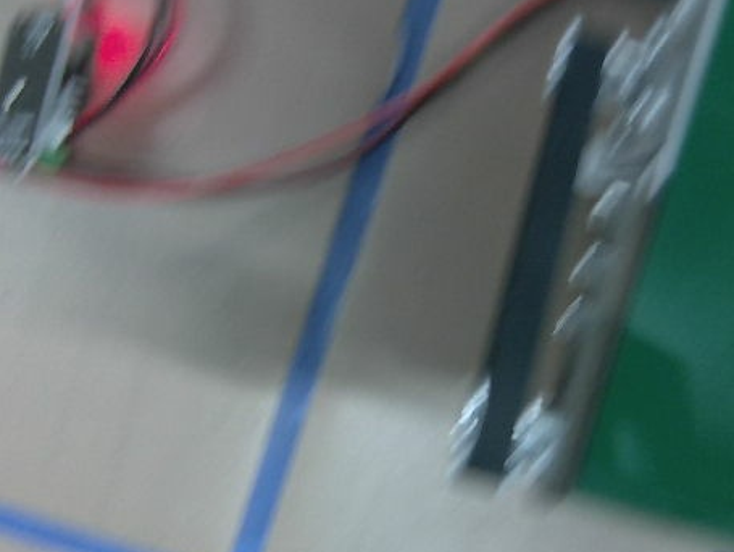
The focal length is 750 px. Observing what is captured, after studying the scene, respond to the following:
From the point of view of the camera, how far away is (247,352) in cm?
24.8

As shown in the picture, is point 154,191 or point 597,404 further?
point 154,191

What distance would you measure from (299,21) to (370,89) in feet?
0.101

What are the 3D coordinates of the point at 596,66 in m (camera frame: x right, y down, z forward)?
(0.058, -0.053, 0.188)

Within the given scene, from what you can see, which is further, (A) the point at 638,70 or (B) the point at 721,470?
(A) the point at 638,70

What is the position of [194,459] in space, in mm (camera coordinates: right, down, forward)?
(-58, 61, 252)

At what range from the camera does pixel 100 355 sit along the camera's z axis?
0.253 metres

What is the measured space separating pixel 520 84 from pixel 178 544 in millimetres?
189

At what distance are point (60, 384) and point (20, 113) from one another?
0.289ft

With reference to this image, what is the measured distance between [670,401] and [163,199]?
0.167 metres

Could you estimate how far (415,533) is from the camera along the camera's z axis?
0.246 m

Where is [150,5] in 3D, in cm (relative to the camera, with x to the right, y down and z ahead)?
(-6.8, -8.5, 24.4)

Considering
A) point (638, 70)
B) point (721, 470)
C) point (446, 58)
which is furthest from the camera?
point (446, 58)

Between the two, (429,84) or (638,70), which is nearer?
(638,70)

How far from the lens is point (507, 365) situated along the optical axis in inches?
7.12

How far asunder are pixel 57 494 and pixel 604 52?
222 mm

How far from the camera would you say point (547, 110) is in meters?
0.234

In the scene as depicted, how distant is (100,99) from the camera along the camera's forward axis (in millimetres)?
247

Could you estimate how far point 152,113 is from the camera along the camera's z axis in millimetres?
246

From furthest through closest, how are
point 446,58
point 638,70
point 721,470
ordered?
point 446,58 → point 638,70 → point 721,470

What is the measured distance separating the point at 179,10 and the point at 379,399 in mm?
139

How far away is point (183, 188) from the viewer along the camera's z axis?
24.7 centimetres

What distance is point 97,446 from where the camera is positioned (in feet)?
0.839
